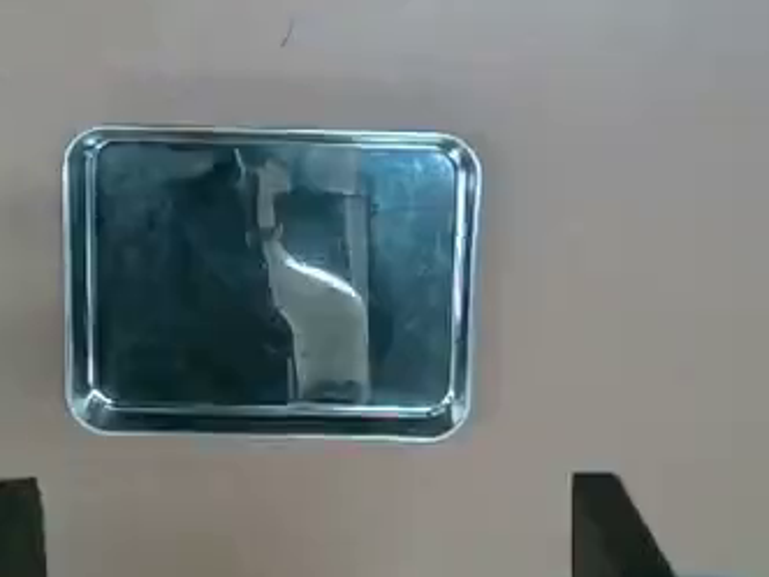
[request] Does the end effector need a leftward or rightward shift to align with the metal tray at column 272, row 279? Use a full sentence.
[reply] Horizontally, the metal tray at column 272, row 279 is offset from the gripper to the left.
[request] What is the depth value of the metal tray at column 272, row 279? Use a full sentence.
[reply] Seen from the camera, the metal tray at column 272, row 279 lies at a depth of 58.9 cm.
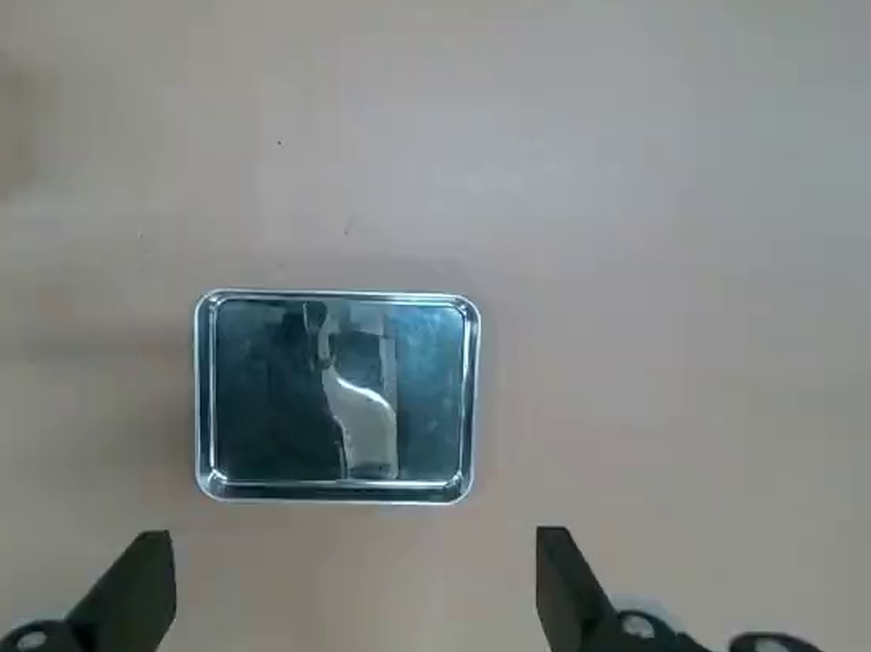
[request] Does the end effector need a leftward or rightward shift to align with the metal tray at column 333, row 397? Use a full sentence.
[reply] Horizontally, the metal tray at column 333, row 397 is offset from the gripper to the left.
[request] What is the depth value of the metal tray at column 333, row 397? Use a full sentence.
[reply] Seen from the camera, the metal tray at column 333, row 397 lies at a depth of 58.9 cm.
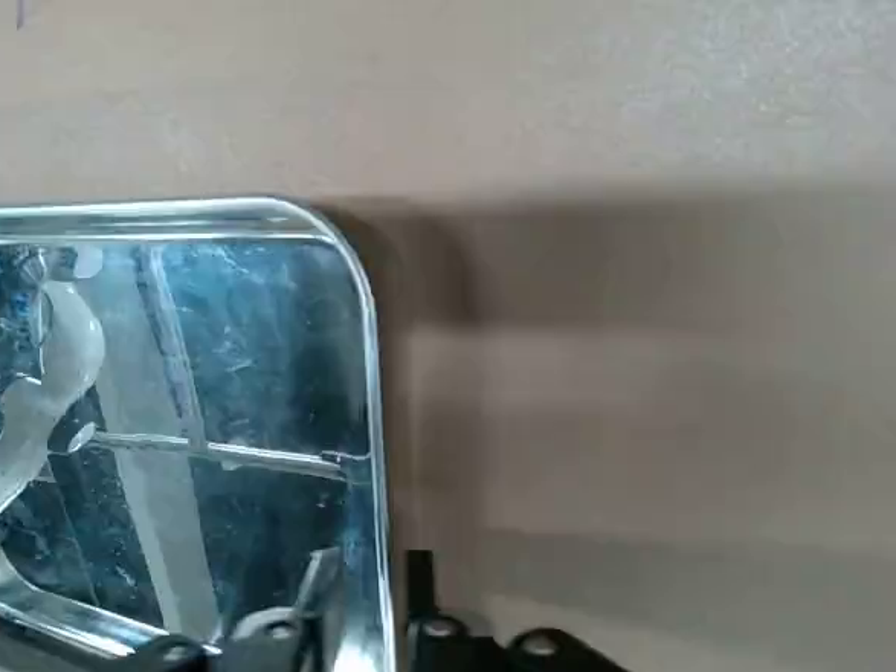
[request] Does the end effector need a leftward or rightward shift to align with the metal tray at column 151, row 385? Use a full sentence.
[reply] Horizontally, the metal tray at column 151, row 385 is offset from the gripper to the left.
[request] What is the depth value of the metal tray at column 151, row 385? Use a full sentence.
[reply] Seen from the camera, the metal tray at column 151, row 385 lies at a depth of 19.6 cm.
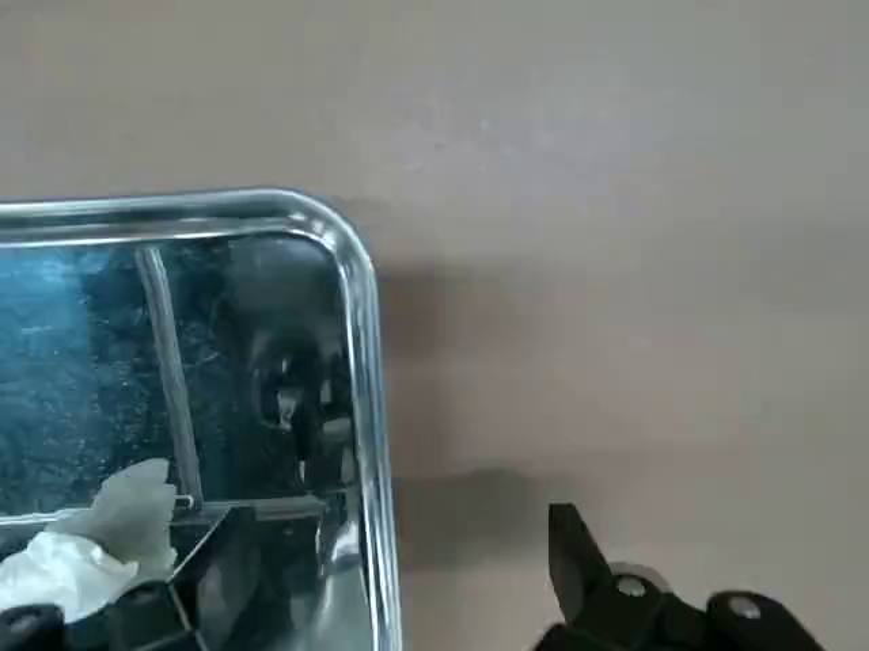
[request] Does the end effector need a leftward or rightward shift to align with the metal tray at column 197, row 331? Use a full sentence.
[reply] Horizontally, the metal tray at column 197, row 331 is offset from the gripper to the left.
[request] What is the depth value of the metal tray at column 197, row 331? Use a full sentence.
[reply] Seen from the camera, the metal tray at column 197, row 331 lies at a depth of 15.0 cm.
